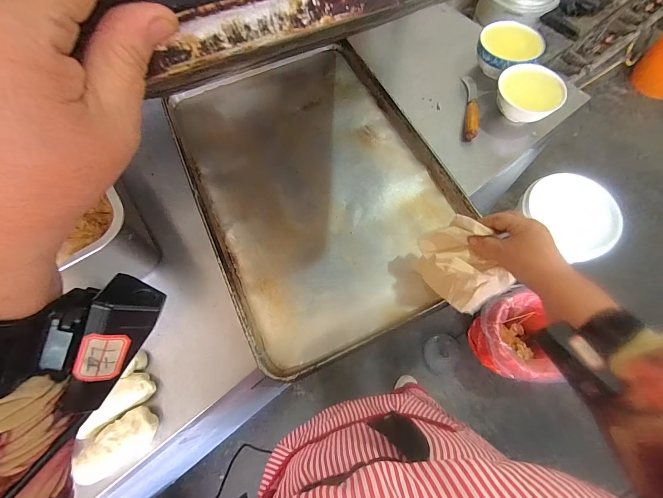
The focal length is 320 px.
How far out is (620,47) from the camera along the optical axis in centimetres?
151.2

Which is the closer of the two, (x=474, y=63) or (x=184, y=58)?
(x=184, y=58)

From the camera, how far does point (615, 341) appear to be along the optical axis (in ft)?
0.961

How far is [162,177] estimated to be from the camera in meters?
0.646

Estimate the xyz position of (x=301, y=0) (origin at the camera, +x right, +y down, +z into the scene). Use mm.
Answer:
(-15, -122, 157)

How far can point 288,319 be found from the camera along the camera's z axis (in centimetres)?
48.0

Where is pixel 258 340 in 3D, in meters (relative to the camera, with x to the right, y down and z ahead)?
(-0.107, 0.132, 0.466)

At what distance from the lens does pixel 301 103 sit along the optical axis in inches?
25.61

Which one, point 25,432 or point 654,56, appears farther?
point 654,56

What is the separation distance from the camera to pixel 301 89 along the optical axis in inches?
26.23

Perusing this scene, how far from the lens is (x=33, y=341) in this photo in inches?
5.74

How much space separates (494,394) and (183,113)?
133.0 centimetres

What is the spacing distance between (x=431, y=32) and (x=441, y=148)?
1.418ft

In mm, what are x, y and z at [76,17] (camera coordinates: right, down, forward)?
(-84, -77, 106)

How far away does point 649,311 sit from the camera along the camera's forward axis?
1530 millimetres

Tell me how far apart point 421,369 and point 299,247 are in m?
0.942

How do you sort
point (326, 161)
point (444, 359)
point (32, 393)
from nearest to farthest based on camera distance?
point (32, 393) < point (326, 161) < point (444, 359)

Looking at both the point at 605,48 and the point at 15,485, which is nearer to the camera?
the point at 15,485

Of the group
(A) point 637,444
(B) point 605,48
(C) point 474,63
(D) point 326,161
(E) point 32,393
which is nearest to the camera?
(E) point 32,393

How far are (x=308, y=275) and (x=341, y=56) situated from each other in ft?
1.639

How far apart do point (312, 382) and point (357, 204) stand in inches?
35.23

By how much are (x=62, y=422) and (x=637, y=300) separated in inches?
84.21

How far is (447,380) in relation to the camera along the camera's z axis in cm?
121.6
